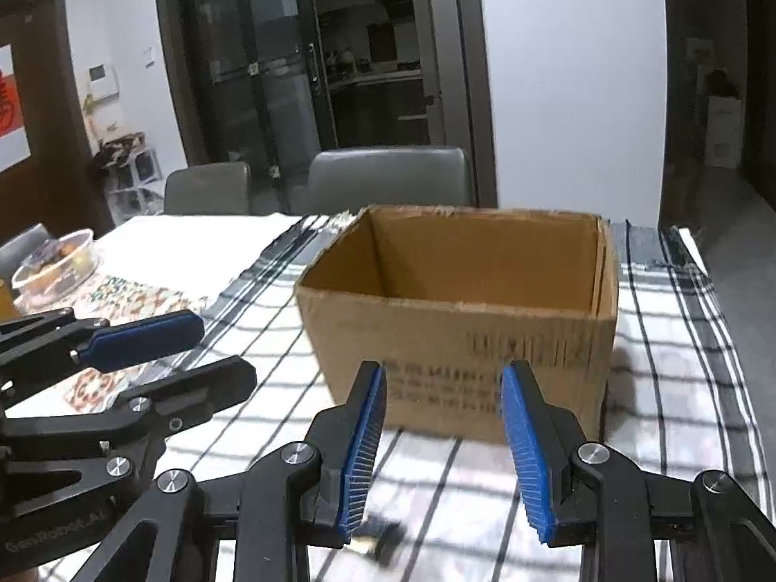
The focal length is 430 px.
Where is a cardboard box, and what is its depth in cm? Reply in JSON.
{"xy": [443, 288], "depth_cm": 44.1}
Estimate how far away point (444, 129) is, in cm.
165.9
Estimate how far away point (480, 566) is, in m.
0.241
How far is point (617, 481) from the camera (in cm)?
7.0
